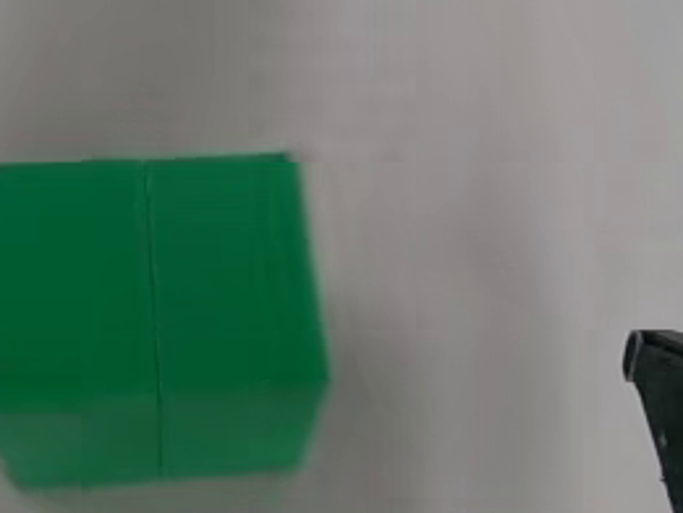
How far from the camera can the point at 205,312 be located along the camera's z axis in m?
0.11

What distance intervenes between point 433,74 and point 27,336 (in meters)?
0.09

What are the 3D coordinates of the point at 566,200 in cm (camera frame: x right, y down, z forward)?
(3.5, -0.9, 16.8)

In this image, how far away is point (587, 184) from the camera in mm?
170

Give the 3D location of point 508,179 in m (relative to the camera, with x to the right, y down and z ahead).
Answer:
(0.026, -0.012, 0.169)

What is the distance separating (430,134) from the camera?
0.17 metres

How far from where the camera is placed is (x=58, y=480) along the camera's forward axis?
128mm

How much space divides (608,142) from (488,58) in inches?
0.96

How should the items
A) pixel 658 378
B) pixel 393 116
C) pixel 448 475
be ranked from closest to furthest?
pixel 658 378 < pixel 448 475 < pixel 393 116

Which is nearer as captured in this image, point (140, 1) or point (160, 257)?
point (160, 257)

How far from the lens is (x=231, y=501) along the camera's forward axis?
13.6cm

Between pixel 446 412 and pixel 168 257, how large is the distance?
0.05m

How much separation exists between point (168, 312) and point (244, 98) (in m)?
0.07

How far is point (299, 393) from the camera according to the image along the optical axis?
11.4cm

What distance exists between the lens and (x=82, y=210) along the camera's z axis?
0.378 ft

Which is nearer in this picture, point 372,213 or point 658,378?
point 658,378

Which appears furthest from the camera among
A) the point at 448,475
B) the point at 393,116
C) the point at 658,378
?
the point at 393,116

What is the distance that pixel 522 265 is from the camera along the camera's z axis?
0.16 metres

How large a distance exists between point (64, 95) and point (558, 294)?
83 mm

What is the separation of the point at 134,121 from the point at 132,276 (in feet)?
0.18

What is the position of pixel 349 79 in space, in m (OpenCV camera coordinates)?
(0.001, -0.029, 0.174)

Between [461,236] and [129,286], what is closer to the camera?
[129,286]

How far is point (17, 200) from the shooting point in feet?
0.38
